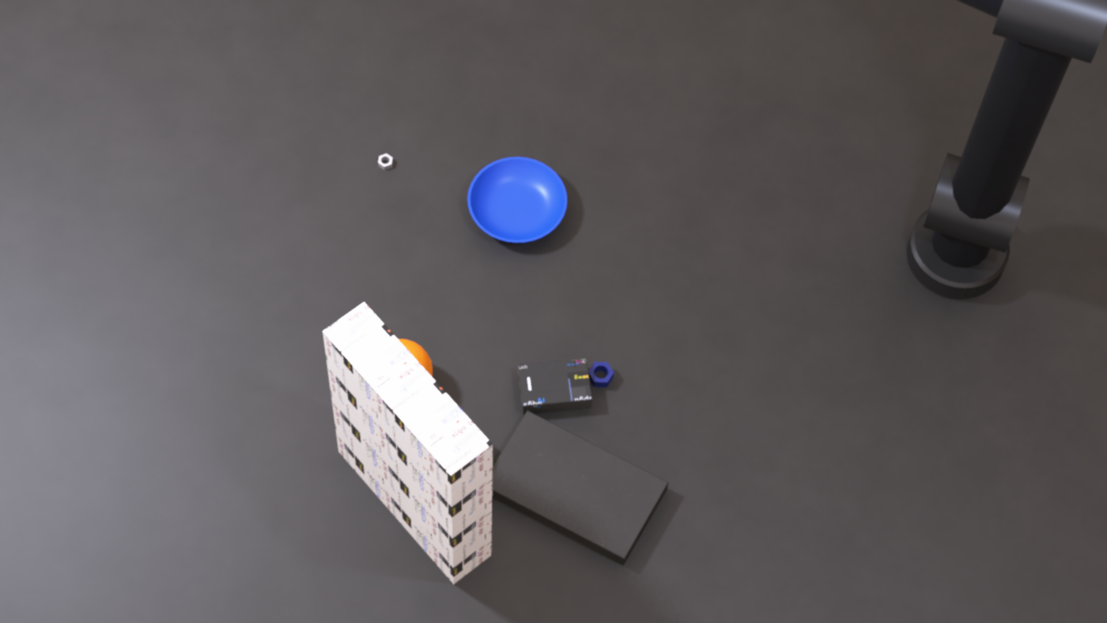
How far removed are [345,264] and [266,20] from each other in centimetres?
36.5

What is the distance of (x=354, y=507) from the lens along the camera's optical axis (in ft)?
8.14

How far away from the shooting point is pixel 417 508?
2.37m

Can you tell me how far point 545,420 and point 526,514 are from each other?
109 millimetres

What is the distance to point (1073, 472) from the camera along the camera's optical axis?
252.8 cm

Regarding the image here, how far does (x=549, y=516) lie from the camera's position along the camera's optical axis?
2.46 m

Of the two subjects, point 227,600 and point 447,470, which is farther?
point 227,600

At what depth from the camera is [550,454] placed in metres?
2.50

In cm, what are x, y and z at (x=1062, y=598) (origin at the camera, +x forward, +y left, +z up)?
(245.6, -55.9, -31.5)

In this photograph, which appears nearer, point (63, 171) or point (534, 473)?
point (534, 473)

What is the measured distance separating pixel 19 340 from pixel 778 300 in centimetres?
88.0

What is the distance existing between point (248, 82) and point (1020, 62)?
3.286 feet

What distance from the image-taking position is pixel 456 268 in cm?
262.8

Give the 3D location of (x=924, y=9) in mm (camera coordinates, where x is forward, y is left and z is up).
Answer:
(2823, -469, 382)

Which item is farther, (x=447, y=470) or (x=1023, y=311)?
(x=1023, y=311)

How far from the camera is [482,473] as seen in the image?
2243 mm

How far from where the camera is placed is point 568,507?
2.47 metres

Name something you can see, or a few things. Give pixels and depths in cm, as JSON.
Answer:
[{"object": "nut", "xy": [603, 368], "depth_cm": 256.4}]
